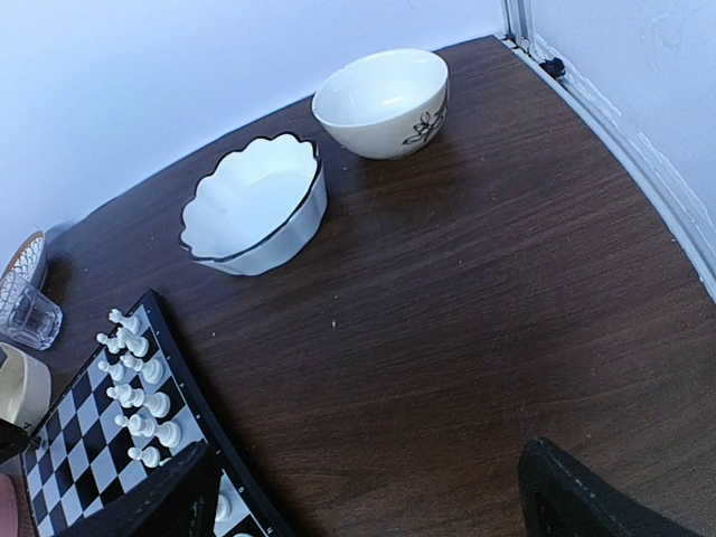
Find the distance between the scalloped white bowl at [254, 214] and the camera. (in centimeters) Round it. 34
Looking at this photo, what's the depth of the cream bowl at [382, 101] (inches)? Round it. 13
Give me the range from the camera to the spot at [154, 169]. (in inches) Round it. 20
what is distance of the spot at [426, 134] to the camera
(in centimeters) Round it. 29
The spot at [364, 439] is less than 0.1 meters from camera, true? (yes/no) no
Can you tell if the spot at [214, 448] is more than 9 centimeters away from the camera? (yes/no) yes
